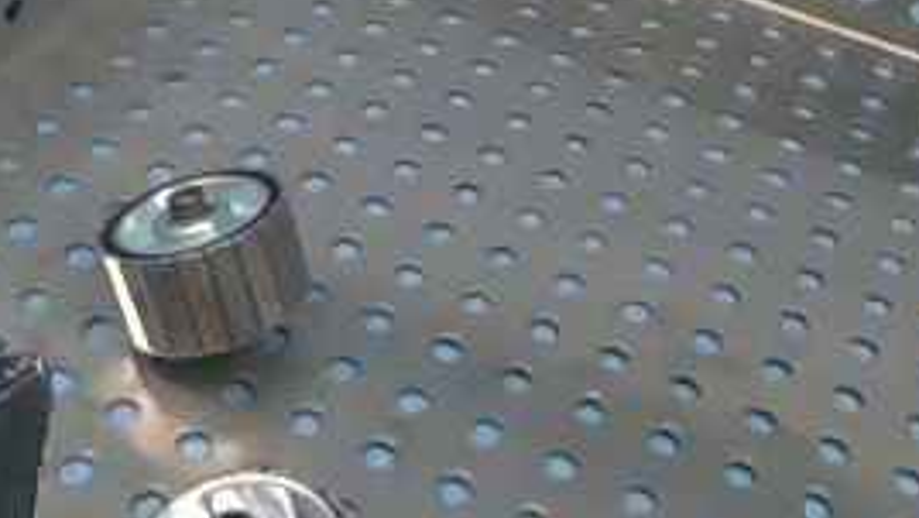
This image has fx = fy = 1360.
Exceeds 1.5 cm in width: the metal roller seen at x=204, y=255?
Yes

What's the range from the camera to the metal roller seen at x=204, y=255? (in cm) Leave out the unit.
24.6

